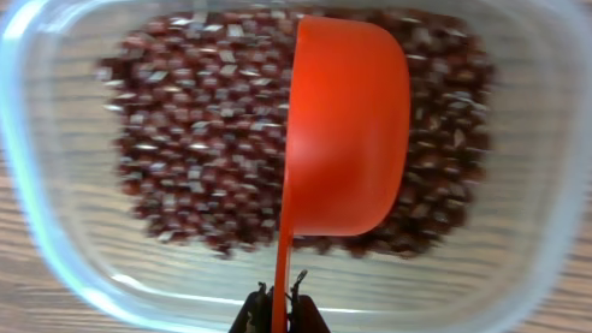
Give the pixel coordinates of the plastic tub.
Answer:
(29,197)

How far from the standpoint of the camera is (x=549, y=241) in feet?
0.598

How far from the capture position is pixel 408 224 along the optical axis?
14.5cm

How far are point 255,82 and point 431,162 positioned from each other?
2.71 inches

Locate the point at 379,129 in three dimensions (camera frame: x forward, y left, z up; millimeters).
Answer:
(104, -22, 10)

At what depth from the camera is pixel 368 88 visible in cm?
10.4

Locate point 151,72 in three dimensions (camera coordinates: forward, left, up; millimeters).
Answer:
(143, 53, 35)

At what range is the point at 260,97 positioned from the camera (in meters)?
0.142

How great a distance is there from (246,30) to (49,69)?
0.344 ft

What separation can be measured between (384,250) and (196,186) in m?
0.077

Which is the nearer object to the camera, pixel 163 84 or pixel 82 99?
pixel 163 84

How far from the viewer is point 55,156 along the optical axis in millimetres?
196

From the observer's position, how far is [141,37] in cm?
14.0

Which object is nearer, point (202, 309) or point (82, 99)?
point (82, 99)

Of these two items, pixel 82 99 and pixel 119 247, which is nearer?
pixel 82 99

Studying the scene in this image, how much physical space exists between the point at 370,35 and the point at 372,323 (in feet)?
0.526

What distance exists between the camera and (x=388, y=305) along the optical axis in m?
0.207

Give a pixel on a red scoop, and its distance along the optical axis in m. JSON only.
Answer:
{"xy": [344, 125], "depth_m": 0.101}

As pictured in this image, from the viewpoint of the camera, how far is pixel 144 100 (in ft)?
0.477
